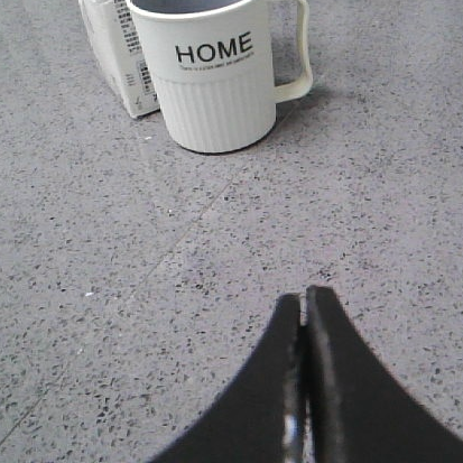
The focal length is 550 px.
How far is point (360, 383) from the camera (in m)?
0.078
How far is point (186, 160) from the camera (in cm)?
35.3
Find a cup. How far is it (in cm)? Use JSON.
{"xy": [200, 15], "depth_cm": 28.1}
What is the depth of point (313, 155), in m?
0.349
